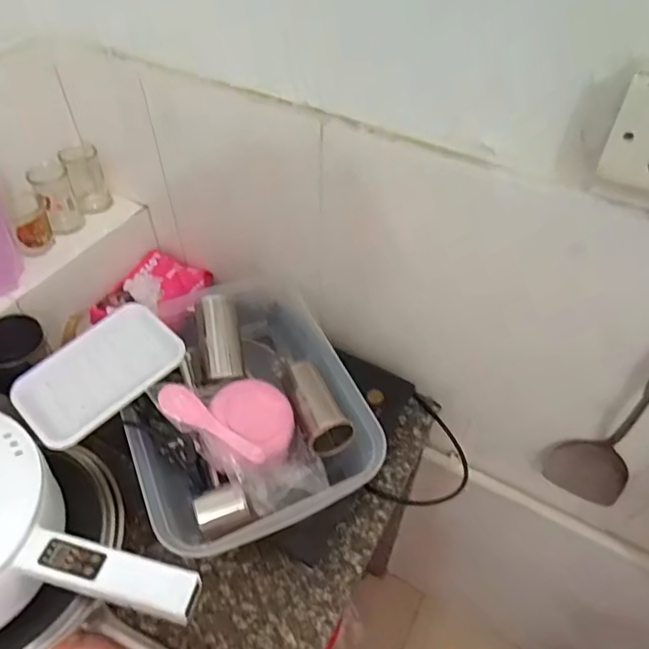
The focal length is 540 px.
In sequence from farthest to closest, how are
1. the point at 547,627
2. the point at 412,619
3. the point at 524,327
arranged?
the point at 412,619
the point at 547,627
the point at 524,327

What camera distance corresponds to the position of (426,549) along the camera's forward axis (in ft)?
4.44

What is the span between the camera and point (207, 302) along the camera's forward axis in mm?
685

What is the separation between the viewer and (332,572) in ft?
2.15

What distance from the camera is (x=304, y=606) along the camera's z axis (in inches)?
24.75

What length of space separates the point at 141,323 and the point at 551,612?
3.731 ft

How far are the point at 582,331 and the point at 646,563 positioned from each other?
0.44m

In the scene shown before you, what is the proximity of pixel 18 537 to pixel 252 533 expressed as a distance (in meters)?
0.23

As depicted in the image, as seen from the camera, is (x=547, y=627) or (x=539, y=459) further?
(x=547, y=627)

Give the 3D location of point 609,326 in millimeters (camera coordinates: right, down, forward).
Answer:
(311, 2, 595)

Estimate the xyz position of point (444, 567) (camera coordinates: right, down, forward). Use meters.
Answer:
(0.297, 0.604, 1.348)

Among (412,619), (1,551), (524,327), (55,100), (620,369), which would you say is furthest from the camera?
(412,619)

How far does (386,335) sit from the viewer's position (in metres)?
0.84

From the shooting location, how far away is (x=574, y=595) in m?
1.18

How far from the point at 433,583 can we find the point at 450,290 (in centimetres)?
96.1

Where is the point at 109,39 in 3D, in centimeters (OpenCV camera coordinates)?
(-30.0, -39.9, 76.6)

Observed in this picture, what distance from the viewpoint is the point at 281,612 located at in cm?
62.3

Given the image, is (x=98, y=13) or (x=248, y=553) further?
(x=98, y=13)

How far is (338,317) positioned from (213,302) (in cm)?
24.0

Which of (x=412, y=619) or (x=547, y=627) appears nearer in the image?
(x=547, y=627)

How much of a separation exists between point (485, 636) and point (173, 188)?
1.28m

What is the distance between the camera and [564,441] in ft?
2.42

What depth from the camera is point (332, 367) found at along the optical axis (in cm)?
69.0
